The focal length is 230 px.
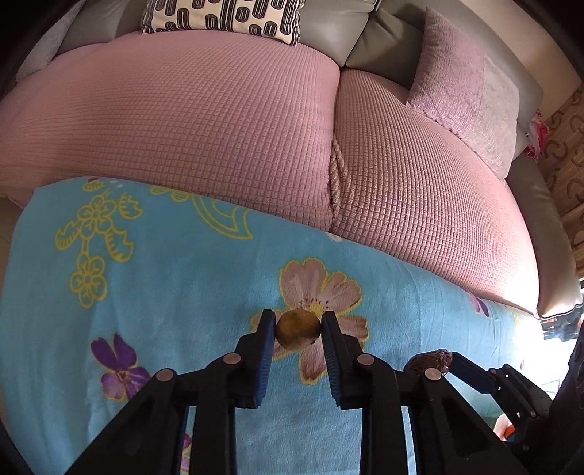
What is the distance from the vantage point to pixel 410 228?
0.232 metres

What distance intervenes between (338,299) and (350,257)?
0.036 m

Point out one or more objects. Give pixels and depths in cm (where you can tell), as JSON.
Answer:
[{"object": "small round yellow-brown fruit", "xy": [299, 329], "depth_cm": 11.0}, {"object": "blue floral blanket", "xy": [163, 293], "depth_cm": 11.9}, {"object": "mauve pillow", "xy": [467, 98]}]

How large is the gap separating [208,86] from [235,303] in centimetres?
25.1

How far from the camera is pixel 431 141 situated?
30.9cm

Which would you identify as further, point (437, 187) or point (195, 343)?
point (437, 187)

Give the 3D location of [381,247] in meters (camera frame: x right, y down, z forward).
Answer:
(0.094, -0.011, 0.232)

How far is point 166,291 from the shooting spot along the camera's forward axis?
120mm

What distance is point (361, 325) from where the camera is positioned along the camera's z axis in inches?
6.20

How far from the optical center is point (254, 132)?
200mm

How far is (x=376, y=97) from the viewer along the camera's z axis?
342 millimetres

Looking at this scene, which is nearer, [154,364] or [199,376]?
[199,376]

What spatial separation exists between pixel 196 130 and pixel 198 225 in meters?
0.115

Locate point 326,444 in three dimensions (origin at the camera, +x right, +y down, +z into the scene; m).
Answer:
(0.022, 0.135, 0.119)

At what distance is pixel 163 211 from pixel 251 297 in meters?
0.086

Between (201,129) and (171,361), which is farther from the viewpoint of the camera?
(201,129)

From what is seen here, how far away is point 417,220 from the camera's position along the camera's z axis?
9.23 inches

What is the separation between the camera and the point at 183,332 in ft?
0.382
